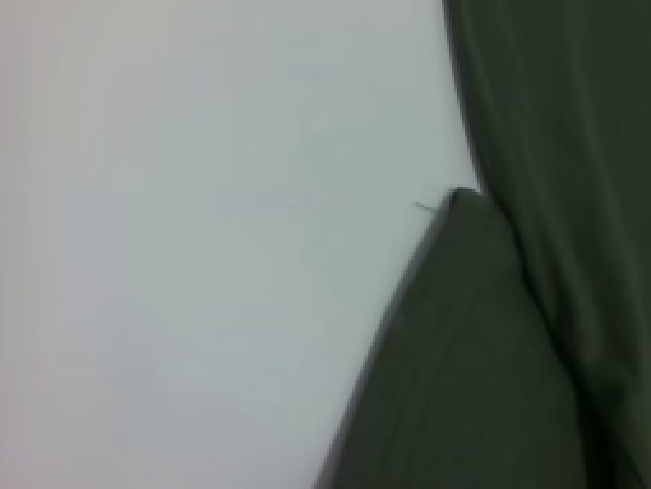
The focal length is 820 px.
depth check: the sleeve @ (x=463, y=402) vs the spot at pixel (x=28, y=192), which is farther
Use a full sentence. Of the sleeve @ (x=463, y=402) and the spot at pixel (x=28, y=192), the camera is farther from the sleeve @ (x=463, y=402).
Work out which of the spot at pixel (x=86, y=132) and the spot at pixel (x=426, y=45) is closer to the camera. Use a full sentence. The spot at pixel (x=86, y=132) and the spot at pixel (x=426, y=45) differ in depth, and the closer of them is the spot at pixel (x=86, y=132).
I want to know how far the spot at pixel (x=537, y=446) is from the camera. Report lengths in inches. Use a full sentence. Relative to the camera, the spot at pixel (x=537, y=446) sits at a depth of 10.0 inches.
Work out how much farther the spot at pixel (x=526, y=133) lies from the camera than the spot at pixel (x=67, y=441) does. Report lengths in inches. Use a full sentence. The extra depth of the spot at pixel (x=526, y=133) over the spot at pixel (x=67, y=441) is 5.2 inches.
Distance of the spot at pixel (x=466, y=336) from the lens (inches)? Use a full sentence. As far as I can tell, the spot at pixel (x=466, y=336) is 10.2 inches from the camera.
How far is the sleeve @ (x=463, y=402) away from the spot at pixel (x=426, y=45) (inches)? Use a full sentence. Going straight from the sleeve @ (x=463, y=402) to the spot at pixel (x=426, y=45) covers 5.5 inches.
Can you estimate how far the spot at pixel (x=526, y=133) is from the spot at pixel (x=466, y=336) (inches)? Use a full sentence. A straight line from the spot at pixel (x=466, y=336) to the spot at pixel (x=526, y=133) would be 3.7 inches long.
